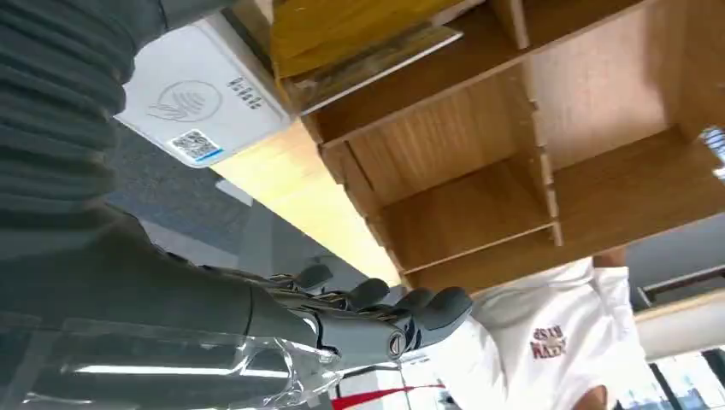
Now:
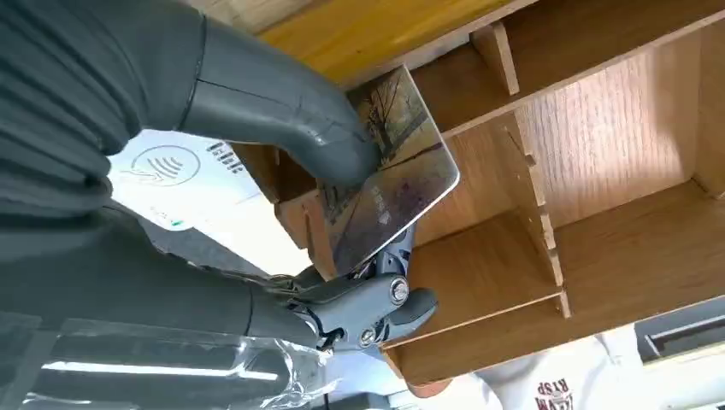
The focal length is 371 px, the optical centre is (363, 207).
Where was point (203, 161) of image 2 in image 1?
[224, 97]
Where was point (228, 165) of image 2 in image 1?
[247, 101]
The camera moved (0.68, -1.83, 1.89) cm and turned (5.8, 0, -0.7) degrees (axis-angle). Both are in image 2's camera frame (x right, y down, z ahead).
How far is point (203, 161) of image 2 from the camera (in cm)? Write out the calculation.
In image 1: (224, 97)
Lens distortion: small
Without the rotation = (224, 97) rotated by (-5.8, 0, 0.7) degrees = (228, 135)
Parallax in y = 135 - 161 = -26 px
Pixels from centre = 135 - 207 = -72 px
Depth = (focal length * move down - pixels from centre * move ahead) / parallax = (371 * (-1.83) - (-72) * 1.89) / (-26) = (-678.93 - (-136.08)) / (-26) = -542.85 / (-26) = 20.9 cm
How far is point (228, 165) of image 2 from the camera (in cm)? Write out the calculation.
In image 1: (247, 101)
Lens distortion: small
Without the rotation = (247, 101) rotated by (-5.8, 0, 0.7) degrees = (251, 139)
Parallax in y = 139 - 165 = -26 px
Pixels from centre = 139 - 207 = -68 px
Depth = (focal length * move down - pixels from centre * move ahead) / parallax = (371 * (-1.83) - (-68) * 1.89) / (-26) = (-678.93 - (-128.52)) / (-26) = -550.41 / (-26) = 21.2 cm
